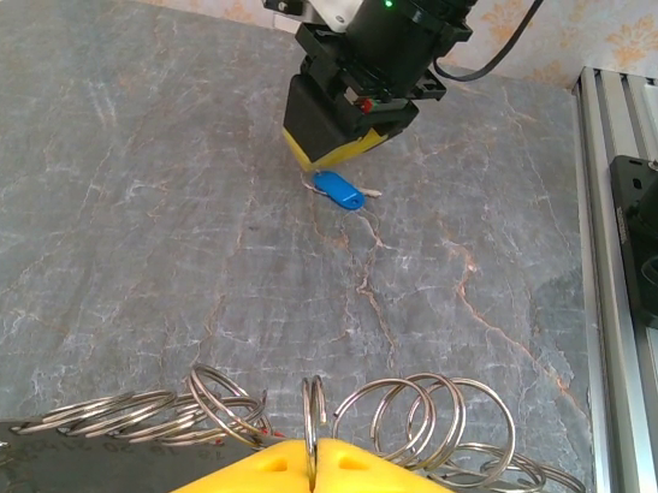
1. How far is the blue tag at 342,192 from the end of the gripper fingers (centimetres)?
29.2 centimetres.
